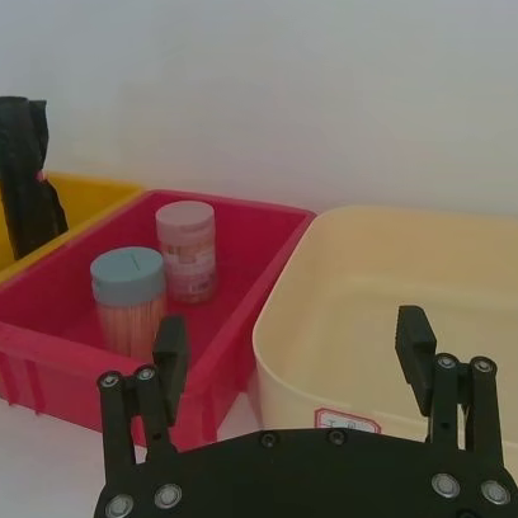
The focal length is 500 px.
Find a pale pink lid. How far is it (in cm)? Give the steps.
Pixel: (187, 220)
Edges: (156, 222), (213, 222)
Size in the image = 213 − 156 = 57 px
Actual size ≈ 4.6 cm
Distance = focal length × actual size ÷ size in the image = 500 × 4.6 ÷ 57 = 40.4 cm
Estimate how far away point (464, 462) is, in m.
0.107
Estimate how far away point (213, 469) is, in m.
0.108
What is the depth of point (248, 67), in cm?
47.9
